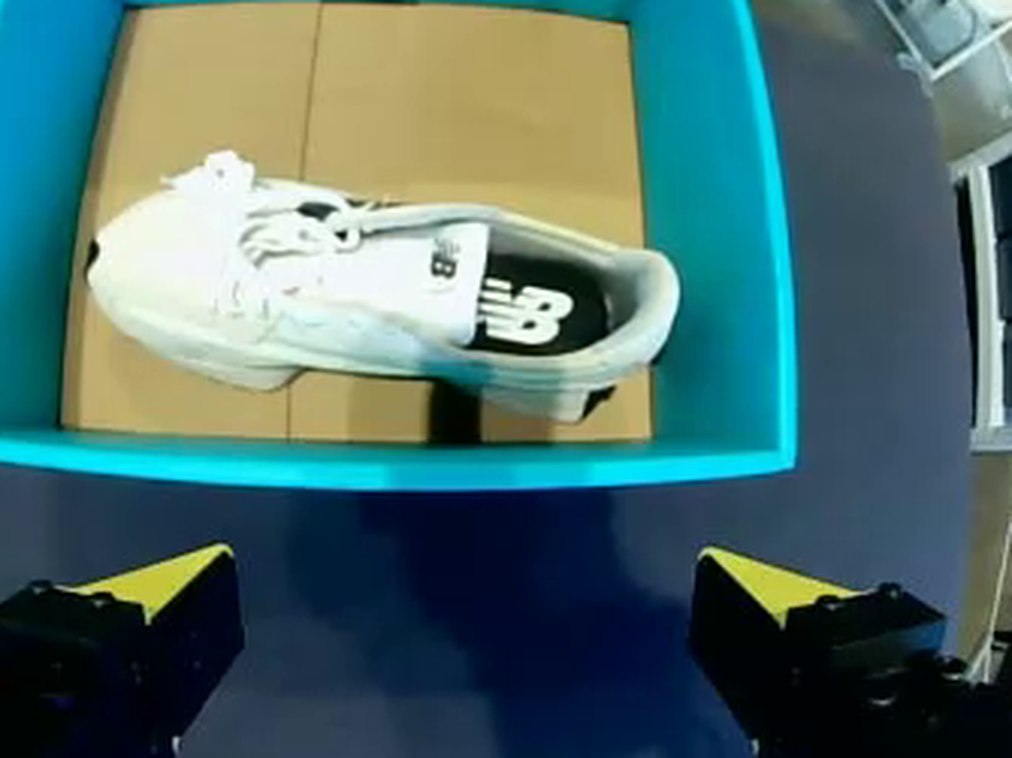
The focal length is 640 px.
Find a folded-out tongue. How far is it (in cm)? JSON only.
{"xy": [421, 279], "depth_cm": 25.7}
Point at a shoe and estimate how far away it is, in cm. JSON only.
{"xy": [249, 279], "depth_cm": 26.4}
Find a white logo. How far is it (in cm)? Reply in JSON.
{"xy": [530, 312], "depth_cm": 32.1}
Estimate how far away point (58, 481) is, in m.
0.320
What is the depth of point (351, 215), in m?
0.265
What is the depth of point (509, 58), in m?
0.386
